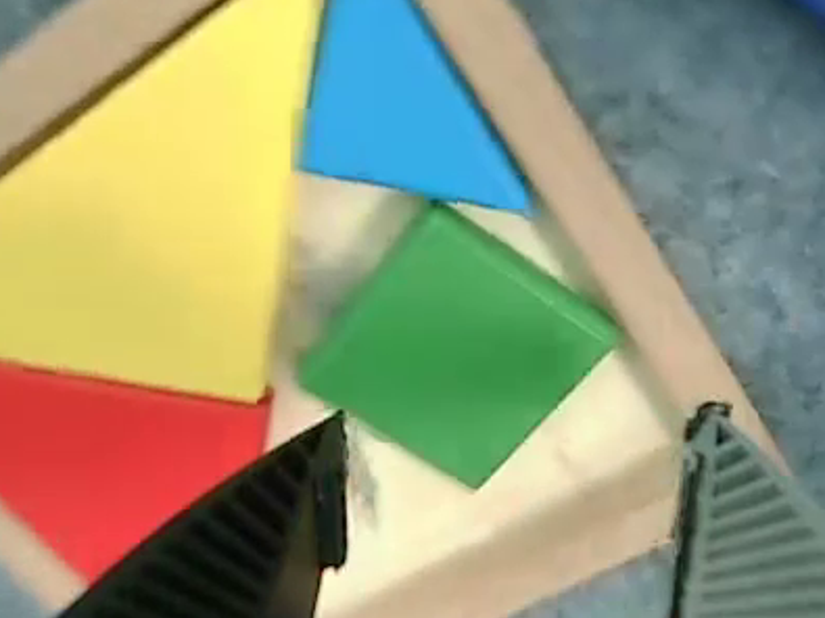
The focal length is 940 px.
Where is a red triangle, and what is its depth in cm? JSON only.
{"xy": [95, 460], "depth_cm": 15.3}
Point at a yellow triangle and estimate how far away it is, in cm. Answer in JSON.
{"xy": [124, 255], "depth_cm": 13.6}
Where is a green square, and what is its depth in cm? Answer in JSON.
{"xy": [458, 345], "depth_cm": 14.0}
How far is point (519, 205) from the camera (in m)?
0.131
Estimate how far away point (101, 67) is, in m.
0.127
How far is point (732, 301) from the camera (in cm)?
14.8
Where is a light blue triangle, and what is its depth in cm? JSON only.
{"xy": [397, 122], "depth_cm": 12.8}
